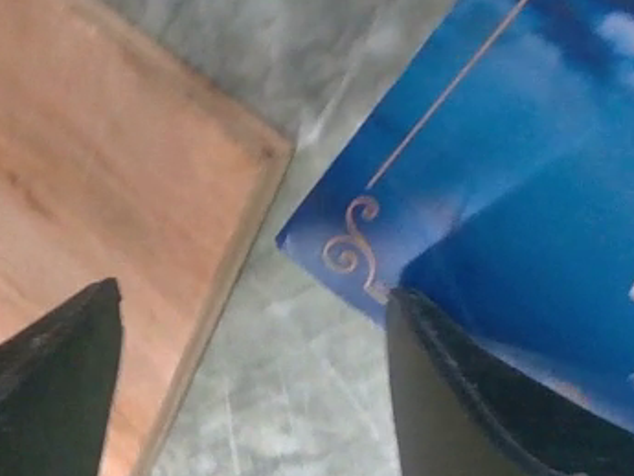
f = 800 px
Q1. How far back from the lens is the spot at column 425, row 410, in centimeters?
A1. Around 11 centimeters.

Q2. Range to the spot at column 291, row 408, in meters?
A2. Around 0.22 meters.

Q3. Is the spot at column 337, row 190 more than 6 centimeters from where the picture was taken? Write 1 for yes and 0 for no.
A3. 1

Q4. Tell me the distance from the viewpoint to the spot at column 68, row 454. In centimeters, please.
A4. Around 11 centimeters.

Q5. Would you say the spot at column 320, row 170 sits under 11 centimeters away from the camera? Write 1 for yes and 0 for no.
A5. 0

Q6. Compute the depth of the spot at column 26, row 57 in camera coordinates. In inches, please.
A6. Around 8 inches.

